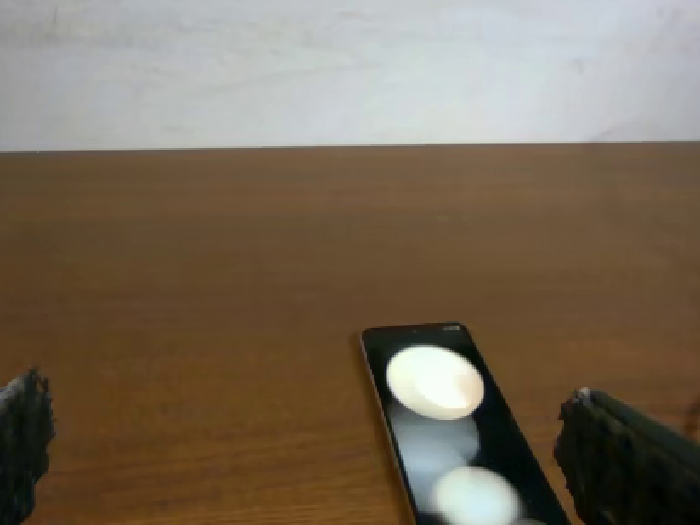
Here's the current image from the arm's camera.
gripper-frame in-plane gripper move to the black rectangular smartphone - 3.0 inches to the right, then 6.3 inches down
the black rectangular smartphone offset from the jaw tips along pointing direction - 5.1 inches
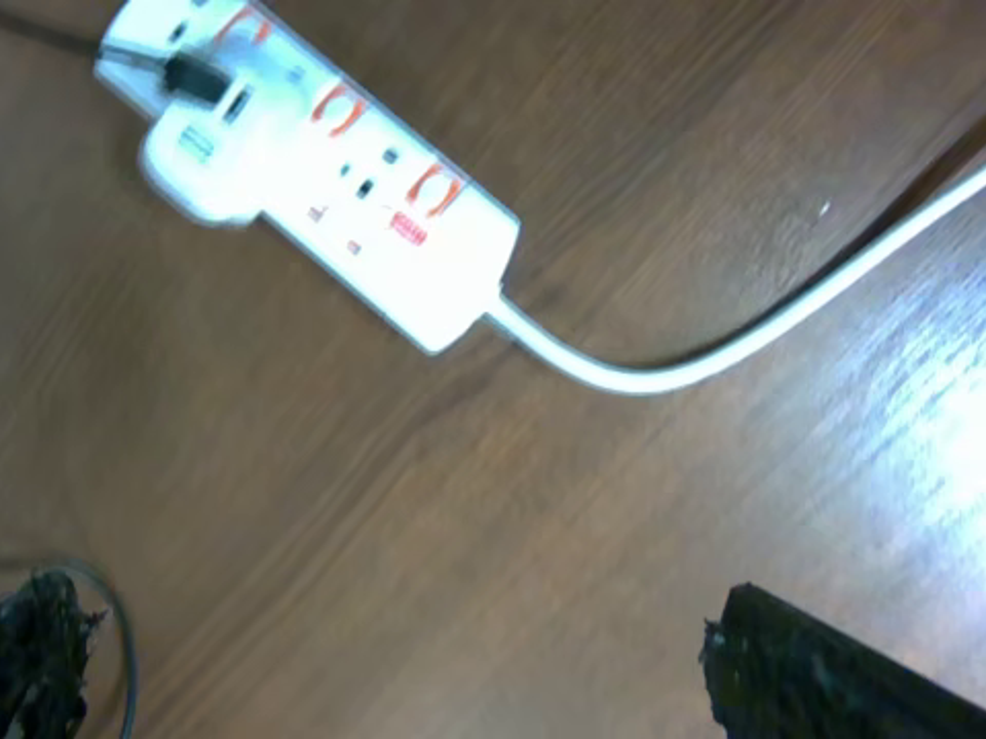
gripper-frame in-plane gripper move to the white adapter at (276, 144) - 2.1 inches to the left, then 1.6 inches up
the white adapter at (276, 144) offset from the jaw tips along pointing direction - 8.3 inches
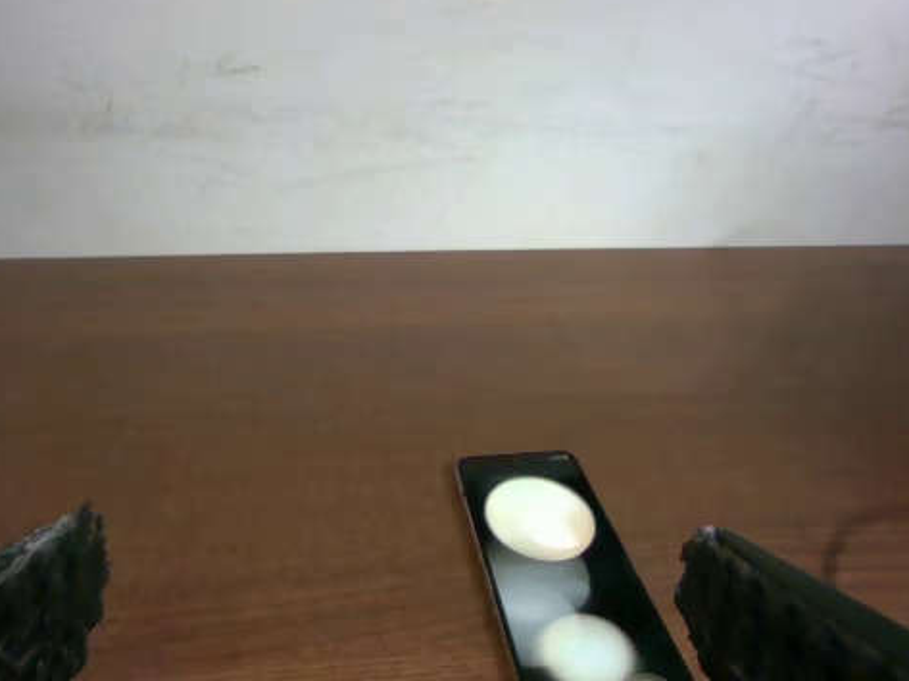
gripper-frame in-plane gripper move to the phone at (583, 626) - 3.1 inches to the right, then 6.4 inches down
the phone offset from the jaw tips along pointing direction - 4.6 inches
